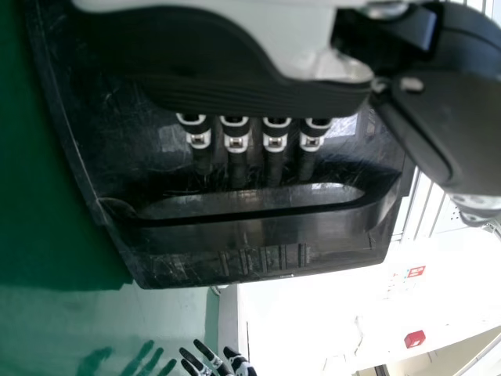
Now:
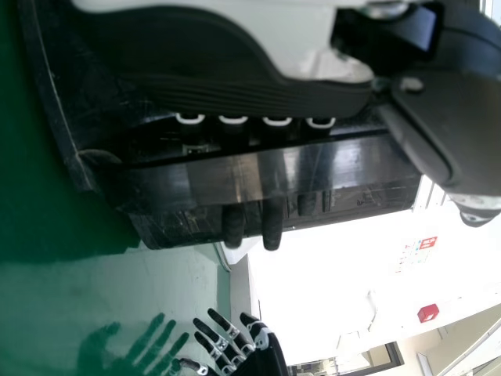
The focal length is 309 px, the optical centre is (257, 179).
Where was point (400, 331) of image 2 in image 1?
[387, 356]
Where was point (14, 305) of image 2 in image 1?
[29, 341]
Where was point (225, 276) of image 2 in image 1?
[214, 300]
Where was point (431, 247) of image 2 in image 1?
[419, 275]
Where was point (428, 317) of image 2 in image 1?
[414, 343]
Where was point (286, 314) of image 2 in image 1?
[274, 335]
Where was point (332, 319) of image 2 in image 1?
[319, 342]
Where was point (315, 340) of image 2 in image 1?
[301, 361]
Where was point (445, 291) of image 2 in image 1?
[432, 317]
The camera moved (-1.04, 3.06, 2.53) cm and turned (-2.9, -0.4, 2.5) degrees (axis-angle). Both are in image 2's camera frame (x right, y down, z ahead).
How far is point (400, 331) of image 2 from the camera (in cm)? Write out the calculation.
Match in image 1: (387, 356)
Lens distortion: too large to triangulate
Depth by eye: about 112.8 cm
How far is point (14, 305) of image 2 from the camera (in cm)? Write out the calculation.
Match in image 1: (29, 341)
Lens distortion: too large to triangulate
Depth by eye: about 10.4 cm
